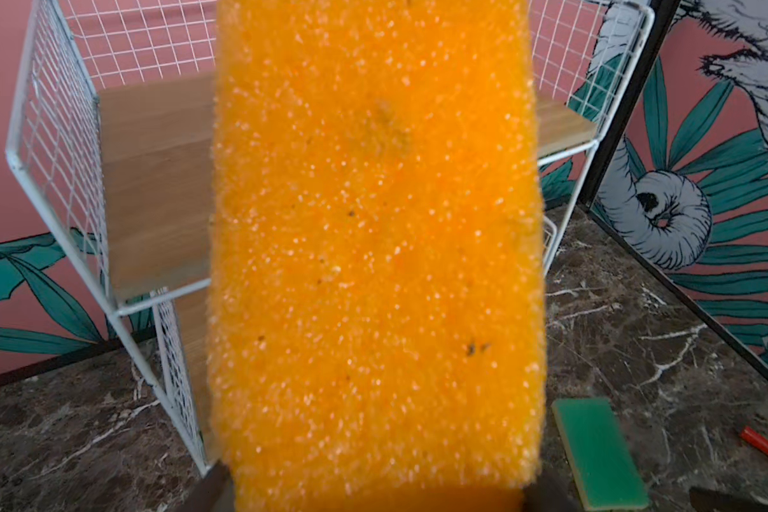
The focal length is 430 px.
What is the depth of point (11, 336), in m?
0.59
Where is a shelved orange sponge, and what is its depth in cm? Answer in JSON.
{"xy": [378, 332], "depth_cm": 8.2}
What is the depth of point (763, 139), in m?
0.60
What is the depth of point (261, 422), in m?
0.08
